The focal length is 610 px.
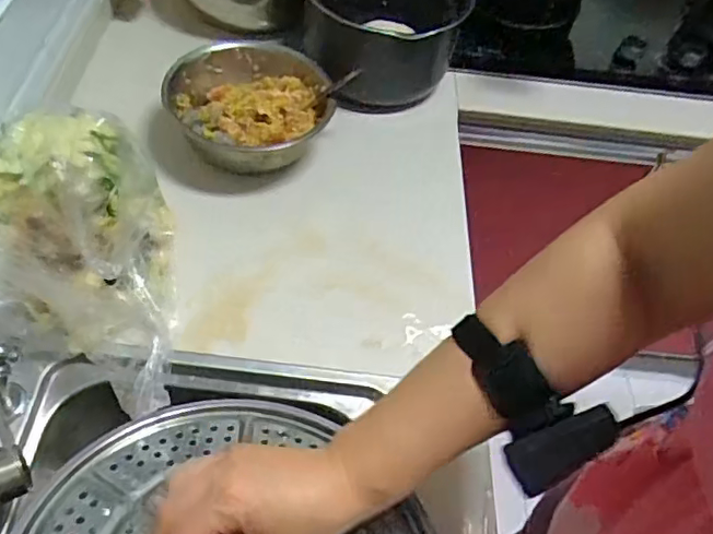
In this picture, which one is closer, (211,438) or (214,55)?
(211,438)

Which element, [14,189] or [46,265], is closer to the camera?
[46,265]

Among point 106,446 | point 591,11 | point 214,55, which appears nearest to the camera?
point 106,446

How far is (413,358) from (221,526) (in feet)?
1.04

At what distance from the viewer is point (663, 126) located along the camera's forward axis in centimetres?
100.9

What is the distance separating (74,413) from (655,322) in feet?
1.67

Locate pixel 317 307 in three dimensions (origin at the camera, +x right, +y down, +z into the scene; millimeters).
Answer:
(-44, 45, 683)

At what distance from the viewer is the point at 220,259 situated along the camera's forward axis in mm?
697

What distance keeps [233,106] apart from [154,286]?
291 mm

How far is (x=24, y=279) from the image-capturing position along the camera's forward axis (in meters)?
0.52

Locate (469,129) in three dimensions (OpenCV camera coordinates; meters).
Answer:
(0.174, -0.215, 0.972)

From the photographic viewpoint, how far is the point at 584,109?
98.4 cm

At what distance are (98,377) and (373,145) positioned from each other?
47.7 cm

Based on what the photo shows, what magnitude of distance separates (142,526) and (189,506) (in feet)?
0.20

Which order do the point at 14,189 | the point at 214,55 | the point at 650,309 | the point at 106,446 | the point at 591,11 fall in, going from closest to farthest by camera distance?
1. the point at 650,309
2. the point at 106,446
3. the point at 14,189
4. the point at 214,55
5. the point at 591,11

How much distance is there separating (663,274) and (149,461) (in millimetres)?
379

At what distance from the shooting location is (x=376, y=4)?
1.02 meters

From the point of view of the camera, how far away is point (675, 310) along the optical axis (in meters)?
0.37

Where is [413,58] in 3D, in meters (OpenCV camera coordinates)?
(0.107, -0.397, 1.175)

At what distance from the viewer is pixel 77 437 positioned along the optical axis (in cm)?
58.0

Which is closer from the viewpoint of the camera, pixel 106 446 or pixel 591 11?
pixel 106 446

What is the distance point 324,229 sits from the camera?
770 millimetres

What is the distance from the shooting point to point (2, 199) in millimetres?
609
